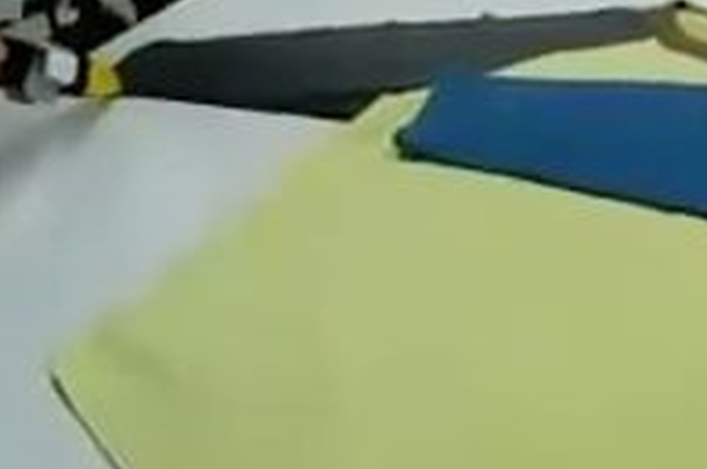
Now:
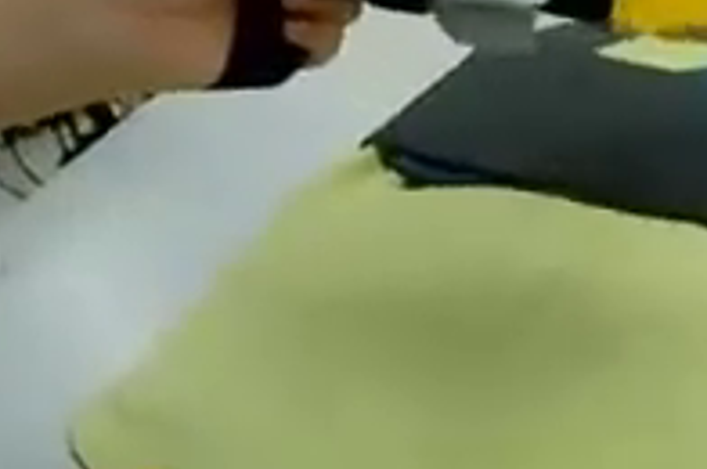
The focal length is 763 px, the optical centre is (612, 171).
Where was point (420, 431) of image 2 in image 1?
[404, 405]
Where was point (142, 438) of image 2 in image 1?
[129, 376]
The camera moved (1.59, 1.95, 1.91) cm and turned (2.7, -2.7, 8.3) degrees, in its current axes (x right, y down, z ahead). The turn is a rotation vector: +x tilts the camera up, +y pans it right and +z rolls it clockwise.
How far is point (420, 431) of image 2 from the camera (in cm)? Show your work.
Same point in image 1: (404, 405)
Lens distortion: too large to triangulate
Depth ≈ 24.9 cm
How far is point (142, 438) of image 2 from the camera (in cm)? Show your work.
Same point in image 1: (129, 376)
Lens distortion: too large to triangulate
Depth ≈ 27.0 cm
